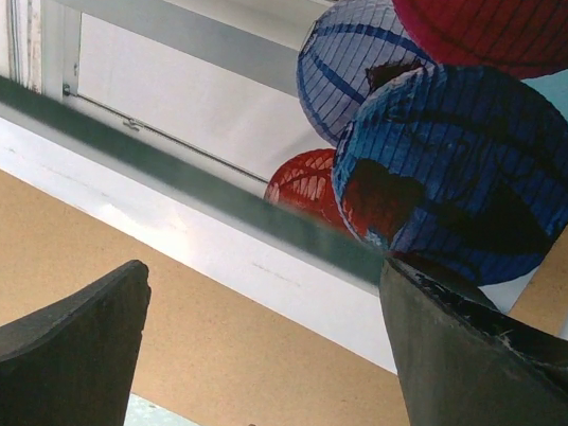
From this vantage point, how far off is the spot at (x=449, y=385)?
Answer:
0.095 m
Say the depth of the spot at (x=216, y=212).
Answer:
0.171 m
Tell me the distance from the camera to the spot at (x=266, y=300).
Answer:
0.179 m
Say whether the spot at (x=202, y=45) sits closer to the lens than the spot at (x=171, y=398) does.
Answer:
yes
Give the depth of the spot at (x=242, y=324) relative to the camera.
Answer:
0.188 m
